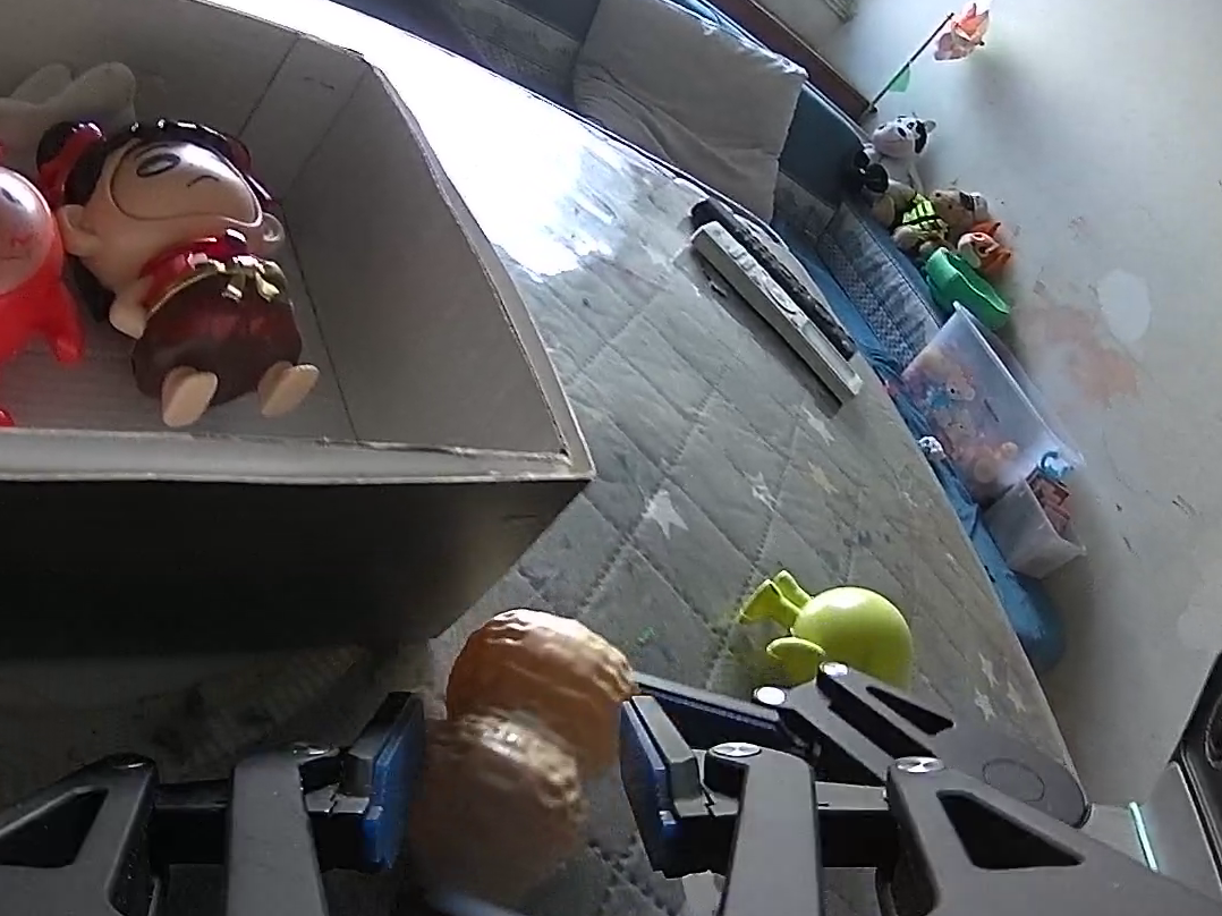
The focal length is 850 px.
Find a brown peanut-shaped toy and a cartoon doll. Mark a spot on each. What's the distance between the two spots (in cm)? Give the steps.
Brown peanut-shaped toy: at (526, 735), depth ≈ 16.7 cm
Cartoon doll: at (189, 245), depth ≈ 18.7 cm
Gap in the image plane ≈ 13.7 cm
Depth gap = 18.7 − 16.7 = 2.0 cm
Total distance = √(gap in the image plane² + depth gap²) = √(13.7² + 2.0²) = 13.8 cm
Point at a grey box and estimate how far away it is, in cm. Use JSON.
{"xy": [452, 212], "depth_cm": 22.4}
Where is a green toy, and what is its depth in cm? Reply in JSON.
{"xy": [848, 633], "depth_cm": 28.0}
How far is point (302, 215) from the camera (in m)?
0.285
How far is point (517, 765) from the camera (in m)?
0.159
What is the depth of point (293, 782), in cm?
9.3
